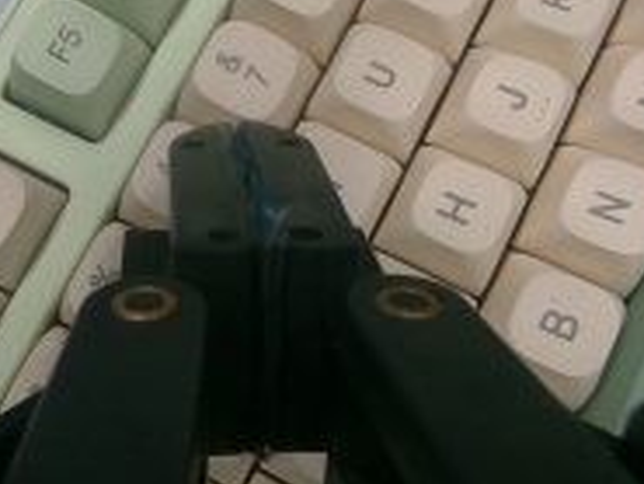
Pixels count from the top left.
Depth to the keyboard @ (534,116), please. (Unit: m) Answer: Approximately 0.12 meters
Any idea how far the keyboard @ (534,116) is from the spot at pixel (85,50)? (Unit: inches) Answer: Approximately 3 inches
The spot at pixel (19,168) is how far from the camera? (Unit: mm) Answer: Approximately 119 millimeters
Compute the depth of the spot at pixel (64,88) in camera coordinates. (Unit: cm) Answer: Approximately 11 centimeters
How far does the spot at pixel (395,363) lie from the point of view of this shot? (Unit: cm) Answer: Approximately 7 centimeters
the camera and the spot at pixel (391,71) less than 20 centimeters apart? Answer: Yes
